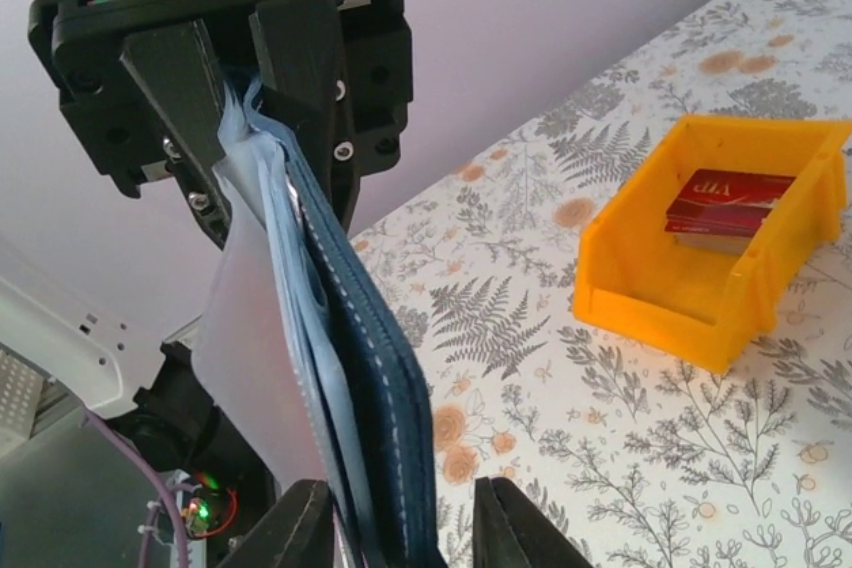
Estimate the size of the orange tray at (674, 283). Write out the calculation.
Physical size: about 18.5 cm
Edges: (636, 339), (790, 121)
Apparent size = sqrt((790 - 636)^2 + (339 - 121)^2) = 267 px
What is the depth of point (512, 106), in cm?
75.6
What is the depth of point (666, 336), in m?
0.390
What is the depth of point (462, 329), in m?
0.546
